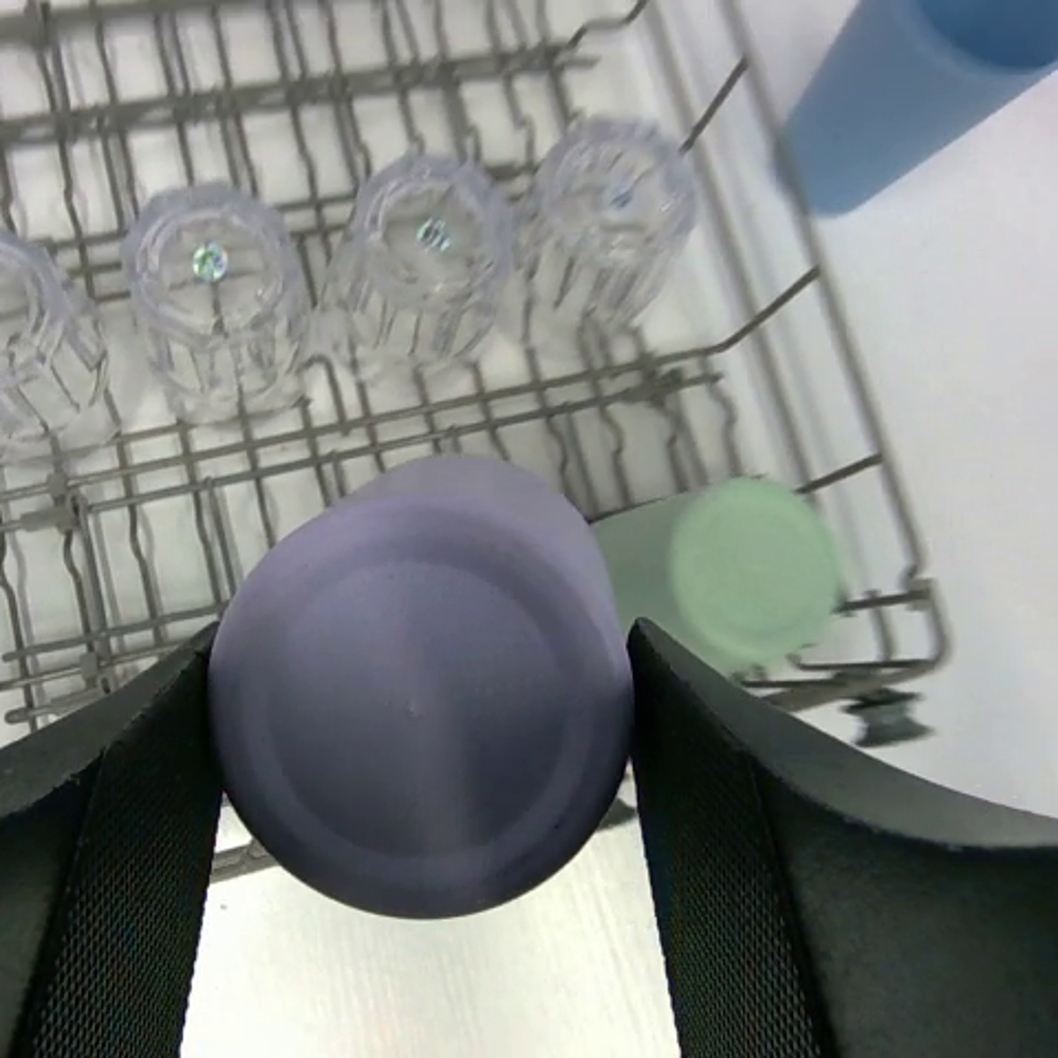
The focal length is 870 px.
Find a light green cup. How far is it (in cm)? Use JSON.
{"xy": [728, 563], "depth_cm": 27.8}
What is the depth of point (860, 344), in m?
0.46
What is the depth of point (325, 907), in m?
0.38
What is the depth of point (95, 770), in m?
0.09
